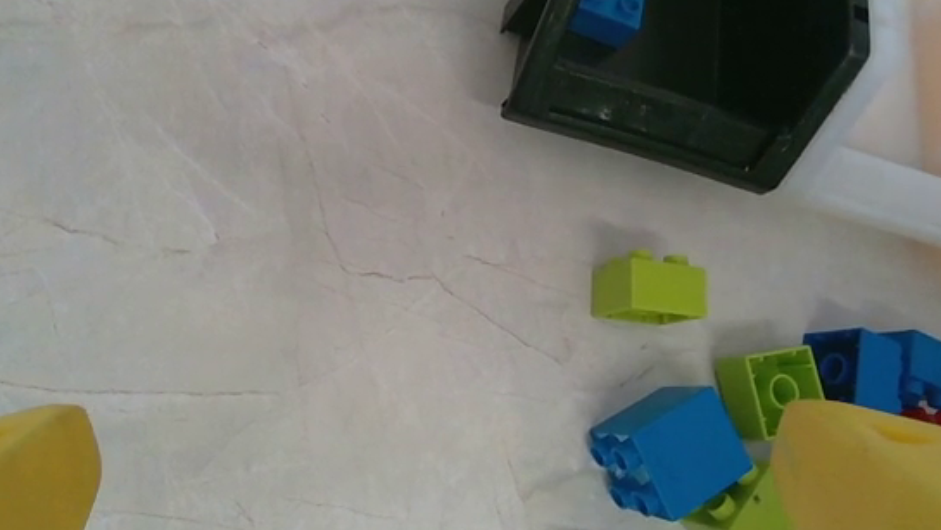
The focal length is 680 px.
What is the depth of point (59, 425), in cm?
8.5
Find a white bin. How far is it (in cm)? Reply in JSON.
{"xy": [903, 199], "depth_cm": 28.2}
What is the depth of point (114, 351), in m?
0.227
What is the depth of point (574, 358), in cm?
26.7
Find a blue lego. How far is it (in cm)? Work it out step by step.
Pixel: (672, 451)
Endpoints: (608, 486), (731, 422)
Span in pixels = sqrt((731 - 608)^2 + (486 - 422)^2) = 139 px
Actual span: about 5.0 cm
Distance = focal length * actual span / span in pixels = 680 * 5.0 / 139 = 24.5 cm
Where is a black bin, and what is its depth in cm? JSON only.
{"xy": [665, 125], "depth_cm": 26.4}
